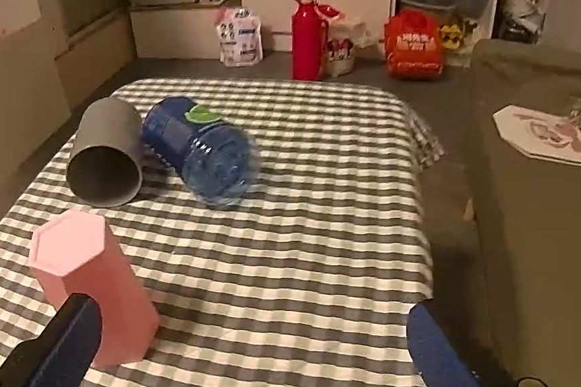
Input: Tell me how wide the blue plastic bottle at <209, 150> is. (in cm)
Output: 5.9 centimeters.
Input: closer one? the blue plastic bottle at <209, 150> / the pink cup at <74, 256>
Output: The pink cup.
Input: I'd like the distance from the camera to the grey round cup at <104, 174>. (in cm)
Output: 40.4 centimeters.
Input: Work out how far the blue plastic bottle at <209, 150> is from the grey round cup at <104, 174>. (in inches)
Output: 5.2 inches.
